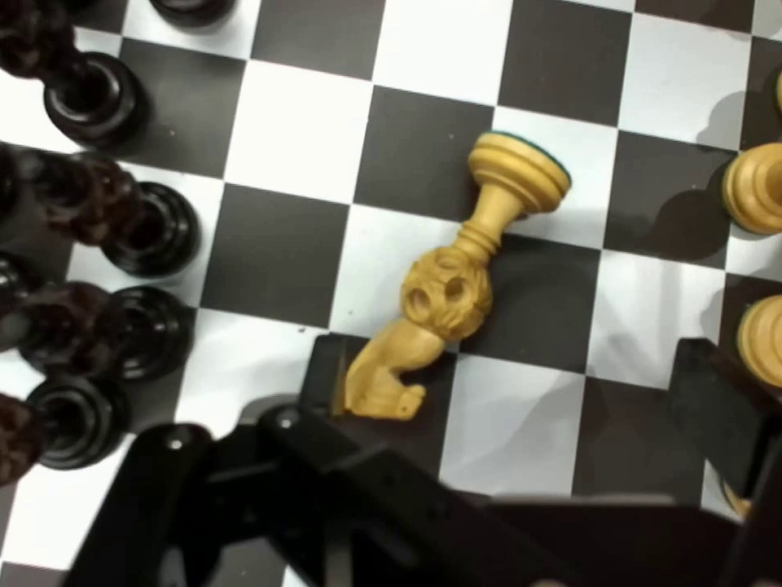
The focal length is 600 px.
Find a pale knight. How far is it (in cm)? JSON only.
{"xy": [447, 294], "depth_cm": 16.0}
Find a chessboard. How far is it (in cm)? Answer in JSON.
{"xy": [558, 302], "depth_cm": 18.4}
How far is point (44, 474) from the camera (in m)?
0.174
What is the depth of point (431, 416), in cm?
17.9
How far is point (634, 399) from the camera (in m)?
0.182
